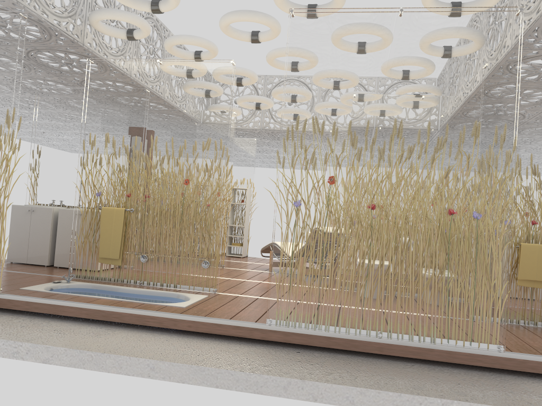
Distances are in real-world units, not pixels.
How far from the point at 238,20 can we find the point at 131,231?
2.65m

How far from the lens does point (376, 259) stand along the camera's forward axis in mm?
3657

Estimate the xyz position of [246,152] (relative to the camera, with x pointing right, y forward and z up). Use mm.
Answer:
(-542, 10332, 1113)

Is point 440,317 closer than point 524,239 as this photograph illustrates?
Yes

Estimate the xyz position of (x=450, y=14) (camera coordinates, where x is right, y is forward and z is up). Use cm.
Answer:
(140, 364, 146)

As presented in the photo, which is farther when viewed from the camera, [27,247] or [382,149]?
[27,247]

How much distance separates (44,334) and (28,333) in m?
0.13

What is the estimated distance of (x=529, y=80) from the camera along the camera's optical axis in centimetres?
469

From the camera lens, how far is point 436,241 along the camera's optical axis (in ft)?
11.8

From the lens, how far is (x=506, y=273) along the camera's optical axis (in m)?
3.49

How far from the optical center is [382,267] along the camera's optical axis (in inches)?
144

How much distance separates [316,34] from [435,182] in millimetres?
1529

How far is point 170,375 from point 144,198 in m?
2.60

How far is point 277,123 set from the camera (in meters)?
10.3

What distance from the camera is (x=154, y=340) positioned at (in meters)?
3.73

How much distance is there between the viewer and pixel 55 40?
5.60 m

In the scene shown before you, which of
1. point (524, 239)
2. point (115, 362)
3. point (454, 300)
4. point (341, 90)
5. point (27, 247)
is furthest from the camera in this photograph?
point (27, 247)

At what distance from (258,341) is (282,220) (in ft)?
3.43

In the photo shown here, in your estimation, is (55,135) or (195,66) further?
(55,135)

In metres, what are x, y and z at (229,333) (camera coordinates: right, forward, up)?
(-0.34, 3.86, -1.07)

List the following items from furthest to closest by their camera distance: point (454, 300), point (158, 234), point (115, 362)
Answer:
point (158, 234)
point (454, 300)
point (115, 362)

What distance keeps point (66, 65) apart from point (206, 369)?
5172 millimetres

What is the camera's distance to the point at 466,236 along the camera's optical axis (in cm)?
355
